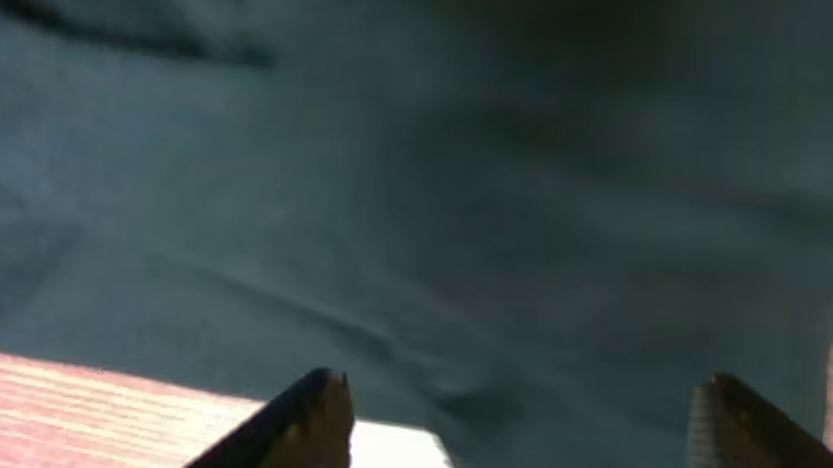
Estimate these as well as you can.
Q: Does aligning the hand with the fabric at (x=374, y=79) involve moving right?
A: No
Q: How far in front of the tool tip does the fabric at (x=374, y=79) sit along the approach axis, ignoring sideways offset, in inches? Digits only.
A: 4
